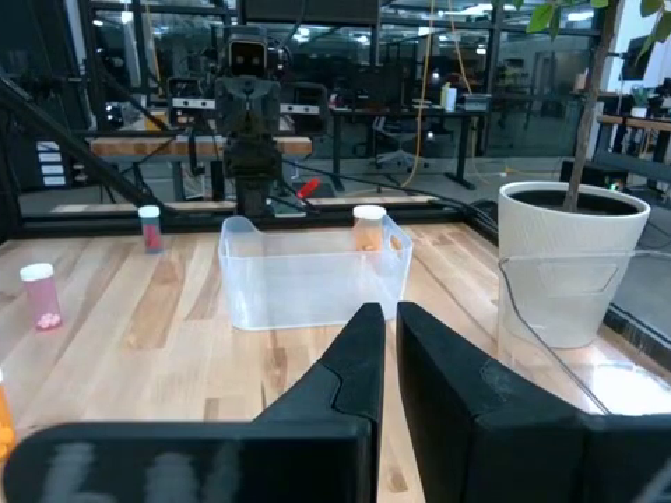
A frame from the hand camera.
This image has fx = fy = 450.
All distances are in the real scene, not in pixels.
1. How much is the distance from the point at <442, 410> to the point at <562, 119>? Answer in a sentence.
The straight-line distance between the point at <442, 410> and the point at <562, 119> is 486.4cm.
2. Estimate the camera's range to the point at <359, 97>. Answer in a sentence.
From the lens, the point at <359, 97> is about 392.0cm away.
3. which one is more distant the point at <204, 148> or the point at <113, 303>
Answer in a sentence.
Measured from the camera, the farther of the point at <204, 148> and the point at <113, 303> is the point at <204, 148>.
